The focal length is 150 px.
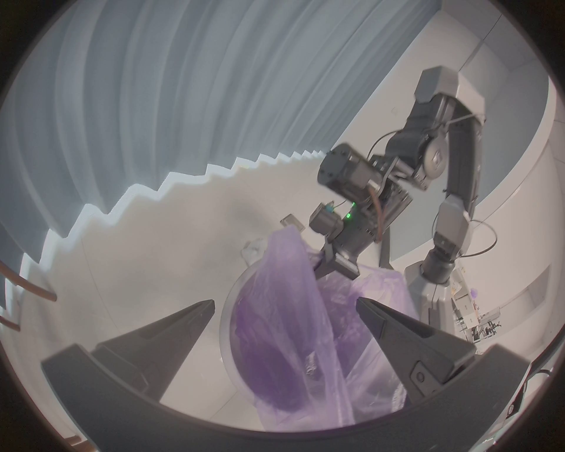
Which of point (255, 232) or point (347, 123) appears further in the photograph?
point (347, 123)

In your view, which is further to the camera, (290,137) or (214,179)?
(290,137)

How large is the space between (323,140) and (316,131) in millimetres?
323

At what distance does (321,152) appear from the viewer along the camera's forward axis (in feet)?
5.719

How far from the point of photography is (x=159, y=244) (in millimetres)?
445

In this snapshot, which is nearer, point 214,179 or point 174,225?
point 174,225

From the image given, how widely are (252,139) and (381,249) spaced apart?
1264 mm

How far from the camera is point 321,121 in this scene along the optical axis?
42.82 inches

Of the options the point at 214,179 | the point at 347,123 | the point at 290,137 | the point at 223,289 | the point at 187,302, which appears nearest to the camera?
the point at 187,302

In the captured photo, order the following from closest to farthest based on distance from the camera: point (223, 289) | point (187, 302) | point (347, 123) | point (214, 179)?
point (187, 302) → point (223, 289) → point (214, 179) → point (347, 123)

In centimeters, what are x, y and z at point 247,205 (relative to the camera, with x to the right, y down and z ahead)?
(-17.0, -10.3, 74.7)

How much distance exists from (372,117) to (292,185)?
1.427 meters

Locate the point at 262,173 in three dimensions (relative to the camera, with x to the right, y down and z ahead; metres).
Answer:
(-0.131, -0.344, 0.962)

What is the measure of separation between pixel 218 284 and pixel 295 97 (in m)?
0.998

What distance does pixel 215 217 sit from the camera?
2.035 ft

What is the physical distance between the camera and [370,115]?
4.526 ft

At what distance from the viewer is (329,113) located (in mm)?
1054

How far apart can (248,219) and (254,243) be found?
165 millimetres

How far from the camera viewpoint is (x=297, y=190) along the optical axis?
3.390 feet

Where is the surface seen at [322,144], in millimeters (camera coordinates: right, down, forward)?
(460, -921, 1582)

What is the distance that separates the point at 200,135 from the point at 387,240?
147.2 centimetres

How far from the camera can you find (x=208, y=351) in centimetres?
34.2

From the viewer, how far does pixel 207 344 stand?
35.2 centimetres
